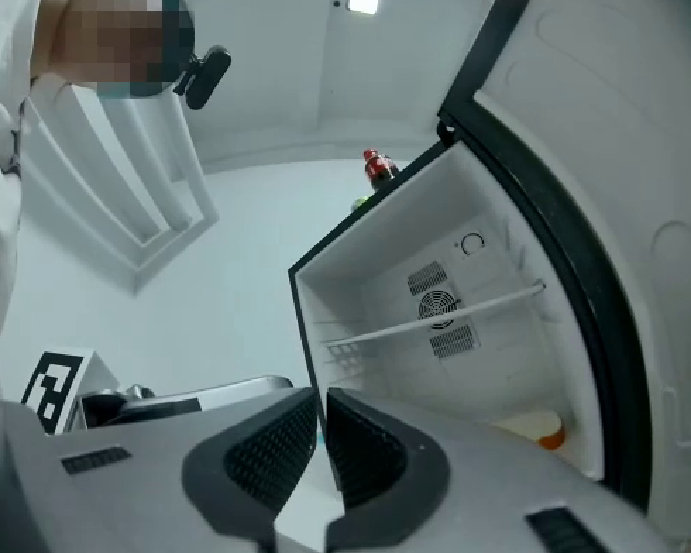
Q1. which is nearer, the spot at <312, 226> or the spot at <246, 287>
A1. the spot at <246, 287>

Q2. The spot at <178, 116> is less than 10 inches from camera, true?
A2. nope

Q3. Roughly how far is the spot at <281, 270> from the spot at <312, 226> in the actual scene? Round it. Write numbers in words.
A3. fifteen inches

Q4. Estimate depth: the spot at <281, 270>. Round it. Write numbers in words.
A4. forty-six inches

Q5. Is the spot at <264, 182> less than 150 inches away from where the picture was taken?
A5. yep

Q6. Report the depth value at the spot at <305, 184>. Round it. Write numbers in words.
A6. sixty-three inches

